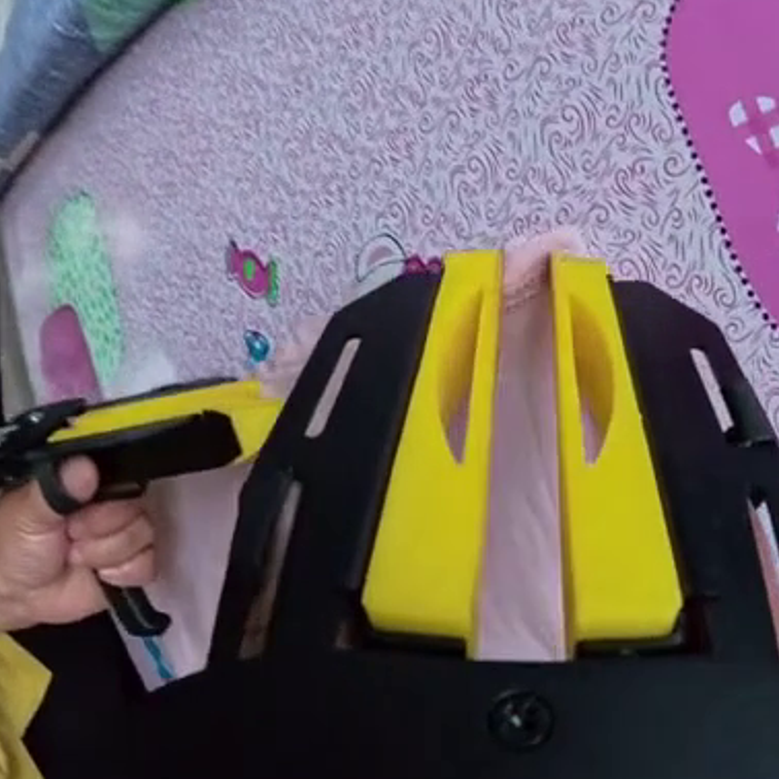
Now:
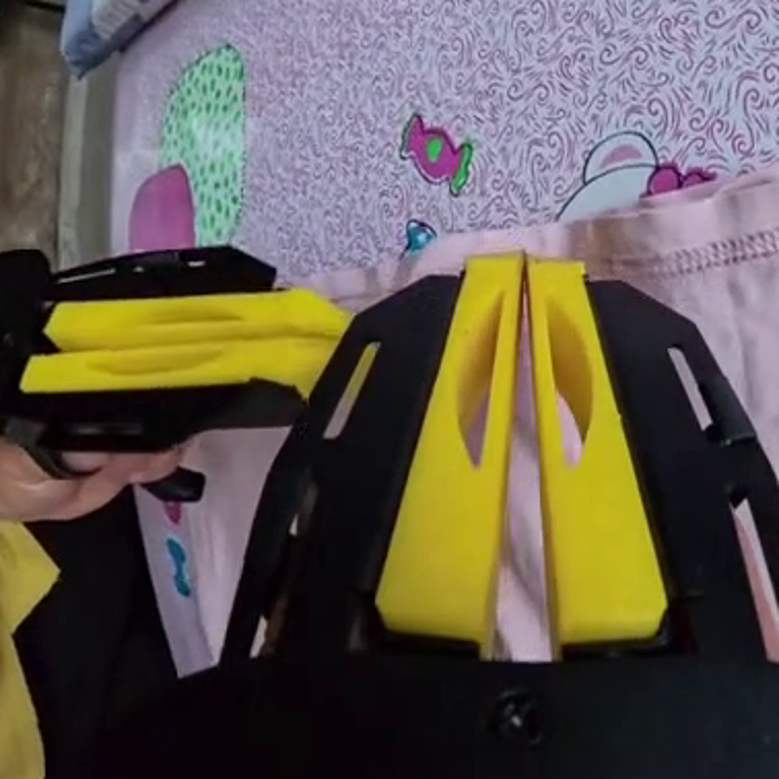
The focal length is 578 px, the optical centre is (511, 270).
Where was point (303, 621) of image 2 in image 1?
on the gripper
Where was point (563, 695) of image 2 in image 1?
on the gripper
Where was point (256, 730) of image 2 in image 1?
on the gripper
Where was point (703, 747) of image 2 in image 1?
on the gripper
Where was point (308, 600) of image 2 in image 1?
on the gripper
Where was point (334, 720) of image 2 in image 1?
on the gripper
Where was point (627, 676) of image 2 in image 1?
on the gripper
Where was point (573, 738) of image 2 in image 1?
on the gripper
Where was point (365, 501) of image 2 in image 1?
on the gripper
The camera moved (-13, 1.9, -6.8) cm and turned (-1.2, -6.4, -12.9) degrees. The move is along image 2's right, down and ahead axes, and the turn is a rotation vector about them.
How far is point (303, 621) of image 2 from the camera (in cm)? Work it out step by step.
In image 1: it moves with the camera, so can't triangulate
Depth ~ 5.7 cm
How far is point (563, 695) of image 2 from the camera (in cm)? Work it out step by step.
In image 1: it moves with the camera, so can't triangulate
Depth ~ 4.5 cm
